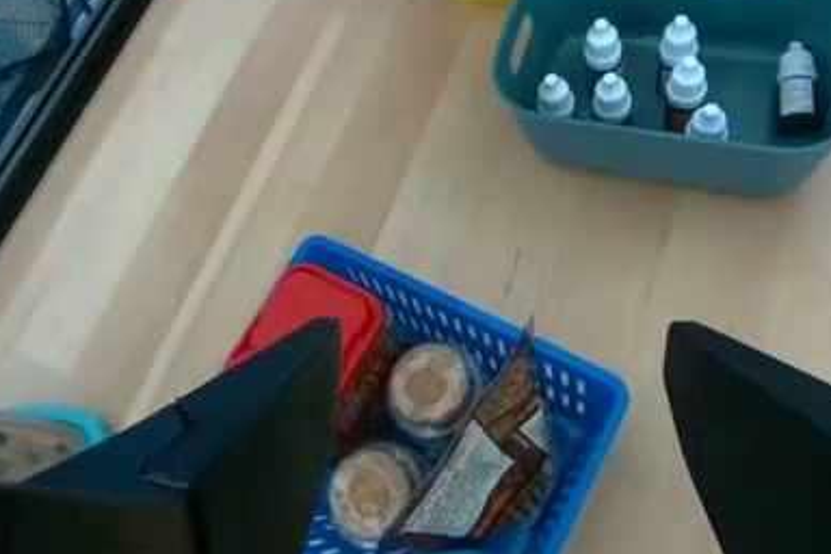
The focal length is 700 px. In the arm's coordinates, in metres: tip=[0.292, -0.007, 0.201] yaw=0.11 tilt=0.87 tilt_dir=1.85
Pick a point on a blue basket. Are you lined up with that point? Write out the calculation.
Blue basket: pixel (572, 405)
Going straight down, the gripper lands at: (561, 497)
Error right in the picture ≈ 0.007 m
Error up in the picture ≈ 0.035 m
Picture right, in the arm's axes = (cos(yaw), sin(yaw)) = (cos(0.11), sin(0.11)) = (0.994, 0.110)
Picture up, in the arm's axes = (-sin(yaw), cos(yaw)) = (-0.110, 0.994)
Move = error right × picture right + error up × picture up = 0.007 × (0.994, 0.110) + 0.035 × (-0.110, 0.994) = (0.003, 0.036) m
New position = tip + move = (0.292, -0.007) + (0.003, 0.036) = (0.295, 0.029) m
Distance to move = √(0.003² + 0.036²) = 0.036 m
Lined up (within 0.02 m)? 0.036 ≥ 0.02, so no
